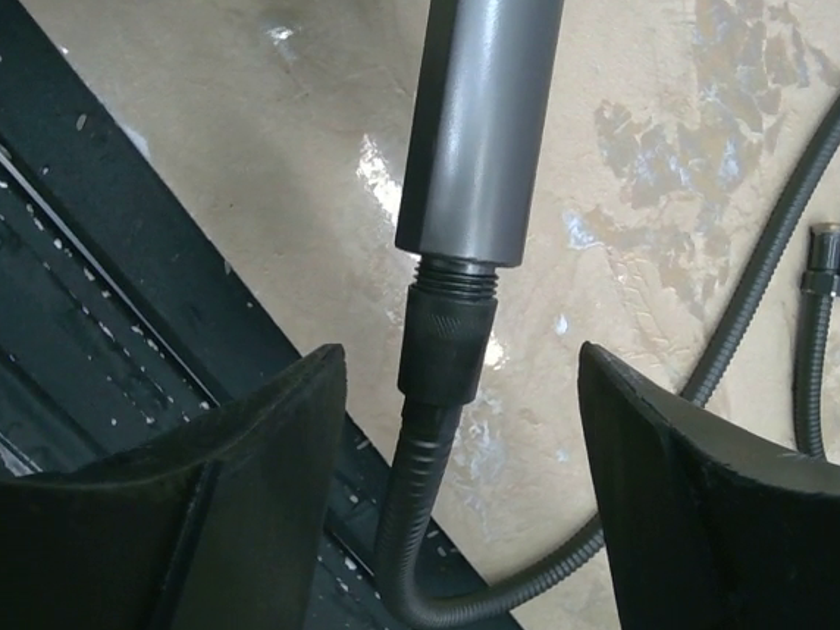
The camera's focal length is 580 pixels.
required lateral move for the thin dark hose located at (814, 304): Right.
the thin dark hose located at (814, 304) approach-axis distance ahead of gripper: 0.130 m.
